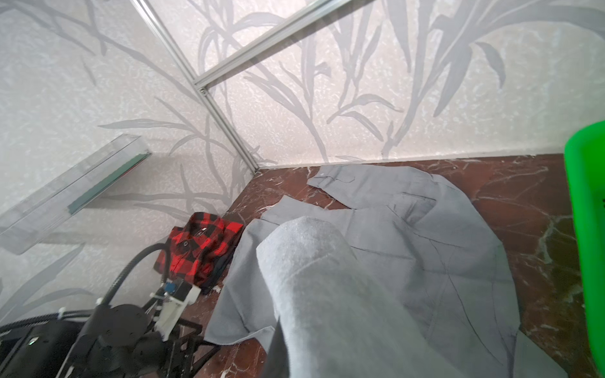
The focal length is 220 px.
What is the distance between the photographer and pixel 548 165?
1.399 ft

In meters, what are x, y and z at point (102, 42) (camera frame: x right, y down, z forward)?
(-0.582, -0.401, 0.609)

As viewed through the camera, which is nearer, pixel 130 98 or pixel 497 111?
pixel 497 111

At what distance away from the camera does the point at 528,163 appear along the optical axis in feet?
1.459

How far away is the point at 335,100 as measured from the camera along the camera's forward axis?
61.8cm

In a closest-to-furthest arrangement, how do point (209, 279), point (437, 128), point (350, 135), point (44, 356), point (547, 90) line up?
point (44, 356), point (547, 90), point (437, 128), point (209, 279), point (350, 135)

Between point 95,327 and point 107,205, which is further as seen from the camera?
point 107,205

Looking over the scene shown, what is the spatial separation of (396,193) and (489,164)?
7.36 inches

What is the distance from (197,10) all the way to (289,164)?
21.39 inches

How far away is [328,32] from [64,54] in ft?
2.270

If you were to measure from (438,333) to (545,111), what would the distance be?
0.434 meters

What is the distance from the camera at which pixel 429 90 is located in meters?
0.498

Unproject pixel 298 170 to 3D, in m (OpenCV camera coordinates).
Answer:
(-0.018, -0.062, 0.813)

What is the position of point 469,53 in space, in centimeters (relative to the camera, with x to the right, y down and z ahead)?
(30.9, -23.7, 42.6)

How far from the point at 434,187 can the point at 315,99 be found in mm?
383

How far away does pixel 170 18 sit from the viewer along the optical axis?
2.213 ft

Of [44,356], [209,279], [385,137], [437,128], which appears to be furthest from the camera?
[385,137]

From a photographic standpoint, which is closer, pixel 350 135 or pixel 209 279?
pixel 209 279

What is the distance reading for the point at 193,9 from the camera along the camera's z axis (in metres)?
0.618

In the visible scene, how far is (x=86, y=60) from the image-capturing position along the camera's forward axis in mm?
584

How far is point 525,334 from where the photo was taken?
11.54 inches

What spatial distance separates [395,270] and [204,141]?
0.787 m

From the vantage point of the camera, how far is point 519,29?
0.380 metres
